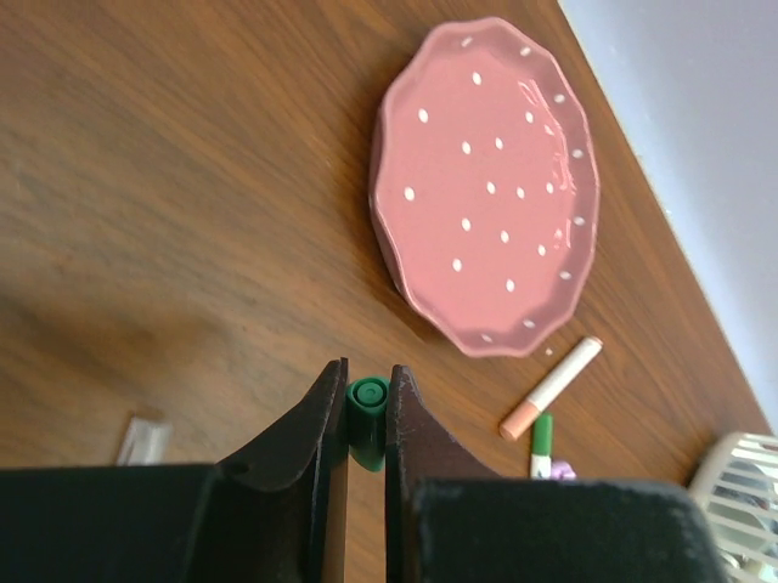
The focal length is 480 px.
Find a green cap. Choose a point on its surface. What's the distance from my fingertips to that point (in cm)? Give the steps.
Where the fingertips would meet: pixel (370, 373), depth ~ 14.8 cm
Green cap: pixel (543, 424), depth ~ 33.7 cm
Forward = object depth - fingertip depth = 33.7 - 14.8 = 18.9 cm
Right of the fingertips ~ 11.3 cm
Down from the fingertips ~ 6.8 cm
Total distance = sqrt(forward**2 + right**2 + down**2) = sqrt(18.9**2 + 11.3**2 + 6.8**2) = 23.0 cm
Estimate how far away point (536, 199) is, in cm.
31.8
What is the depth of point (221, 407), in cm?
20.5
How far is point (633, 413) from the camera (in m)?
0.438
